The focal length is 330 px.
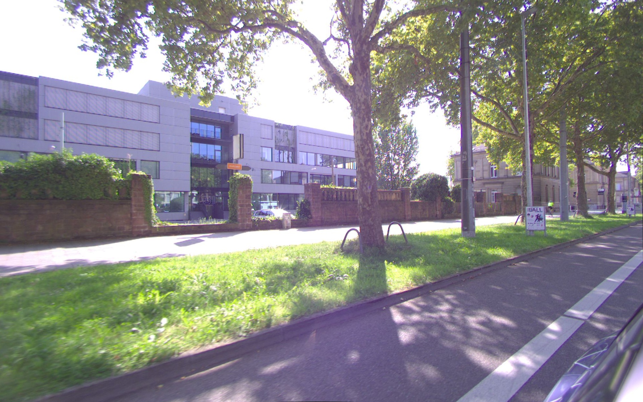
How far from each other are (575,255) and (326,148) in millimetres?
59172

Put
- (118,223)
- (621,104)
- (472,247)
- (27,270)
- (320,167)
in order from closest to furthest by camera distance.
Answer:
(27,270)
(472,247)
(118,223)
(621,104)
(320,167)

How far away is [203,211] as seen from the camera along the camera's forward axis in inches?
2019

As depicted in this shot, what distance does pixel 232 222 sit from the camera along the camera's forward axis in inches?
636

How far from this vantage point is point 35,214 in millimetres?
11499

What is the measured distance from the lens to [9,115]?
3676cm

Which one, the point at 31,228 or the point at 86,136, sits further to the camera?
the point at 86,136

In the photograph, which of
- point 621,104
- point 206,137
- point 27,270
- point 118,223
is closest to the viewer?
point 27,270

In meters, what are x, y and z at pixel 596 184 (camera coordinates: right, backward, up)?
(64.17, -76.37, 2.76)

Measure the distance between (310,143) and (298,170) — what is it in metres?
5.98

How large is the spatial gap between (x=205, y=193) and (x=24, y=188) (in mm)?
42859

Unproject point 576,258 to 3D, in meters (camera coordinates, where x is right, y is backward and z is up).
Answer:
(6.53, -8.36, -1.49)

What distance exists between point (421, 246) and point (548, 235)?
603cm

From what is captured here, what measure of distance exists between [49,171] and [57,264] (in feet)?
19.2

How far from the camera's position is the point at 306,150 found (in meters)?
63.5

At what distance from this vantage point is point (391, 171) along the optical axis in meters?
46.0

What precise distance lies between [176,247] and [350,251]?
5548 mm

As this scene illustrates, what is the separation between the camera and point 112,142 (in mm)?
42686

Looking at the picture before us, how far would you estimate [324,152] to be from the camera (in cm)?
6660

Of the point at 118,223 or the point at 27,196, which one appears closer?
the point at 27,196

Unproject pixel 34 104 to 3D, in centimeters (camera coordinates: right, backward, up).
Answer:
(-3247, -3821, 1022)

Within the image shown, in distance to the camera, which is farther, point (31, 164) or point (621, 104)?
point (621, 104)

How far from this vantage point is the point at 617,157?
36892mm
